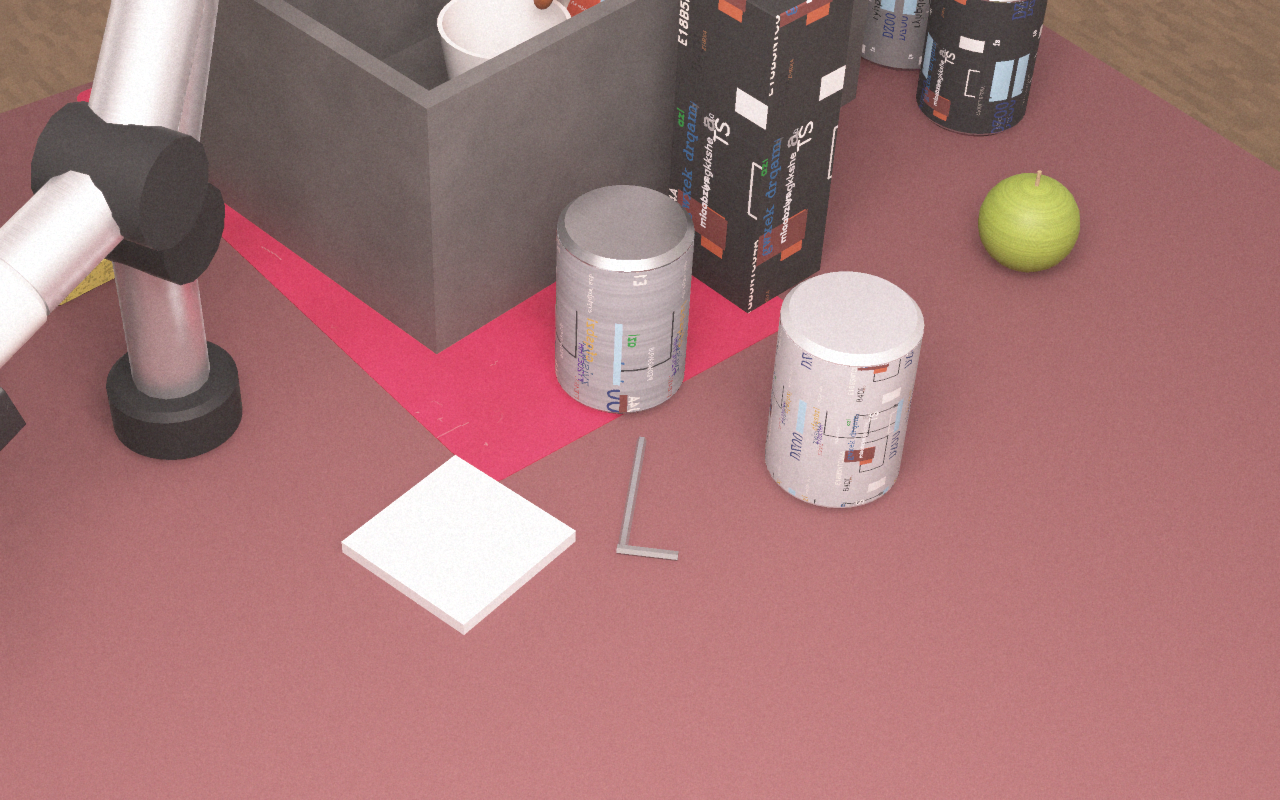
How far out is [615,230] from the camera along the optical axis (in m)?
1.089

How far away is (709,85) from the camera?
3.745 ft

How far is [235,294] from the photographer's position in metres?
1.210

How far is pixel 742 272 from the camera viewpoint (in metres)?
1.198

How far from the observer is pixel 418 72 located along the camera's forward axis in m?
1.382

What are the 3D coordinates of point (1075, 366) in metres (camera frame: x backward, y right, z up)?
(-1.191, 0.254, 0.020)

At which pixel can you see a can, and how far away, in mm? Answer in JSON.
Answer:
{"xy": [842, 388], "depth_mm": 1035}

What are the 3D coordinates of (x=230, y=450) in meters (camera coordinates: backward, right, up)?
(-1.113, -0.223, -0.028)

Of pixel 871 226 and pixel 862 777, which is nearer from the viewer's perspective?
pixel 862 777

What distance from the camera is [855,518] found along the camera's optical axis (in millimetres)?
1093

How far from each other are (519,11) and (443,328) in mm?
258

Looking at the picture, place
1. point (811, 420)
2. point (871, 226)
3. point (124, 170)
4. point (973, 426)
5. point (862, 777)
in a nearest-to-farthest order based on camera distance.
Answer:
1. point (124, 170)
2. point (862, 777)
3. point (811, 420)
4. point (973, 426)
5. point (871, 226)

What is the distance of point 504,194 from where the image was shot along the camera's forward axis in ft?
3.764

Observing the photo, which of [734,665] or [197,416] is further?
[197,416]

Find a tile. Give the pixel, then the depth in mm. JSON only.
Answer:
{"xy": [459, 543], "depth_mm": 1058}

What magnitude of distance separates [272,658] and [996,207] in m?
0.513

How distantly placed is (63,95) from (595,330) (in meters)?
0.466

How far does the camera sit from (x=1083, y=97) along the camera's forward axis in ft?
4.583

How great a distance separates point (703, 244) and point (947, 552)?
0.253m
